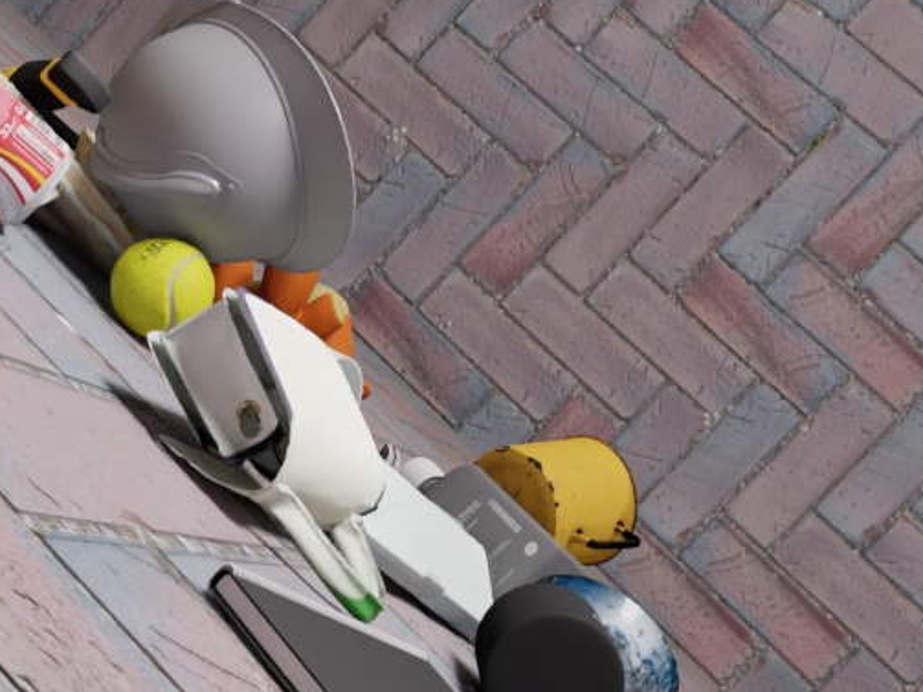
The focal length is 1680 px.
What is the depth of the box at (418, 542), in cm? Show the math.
Opposite edges: (360, 515), (476, 631)
True size ≈ 10.3 cm
Size in the image = √((476 − 360)² + (631 − 515)²) = 164 px
Distance = focal length × true size ÷ size in the image = 1680 × 10.3 ÷ 164 = 105.5 cm
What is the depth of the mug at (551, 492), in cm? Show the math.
Opposite edges: (525, 442), (635, 547)
True size ≈ 11.4 cm
Size in the image = √((635 − 525)² + (547 − 442)²) = 152 px
Distance = focal length × true size ÷ size in the image = 1680 × 11.4 ÷ 152 = 126.0 cm
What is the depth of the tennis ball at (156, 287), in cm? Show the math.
Opposite edges: (108, 287), (215, 287)
True size ≈ 6.8 cm
Size in the image = 215 − 108 = 107 px
Distance = focal length × true size ÷ size in the image = 1680 × 6.8 ÷ 107 = 106.8 cm
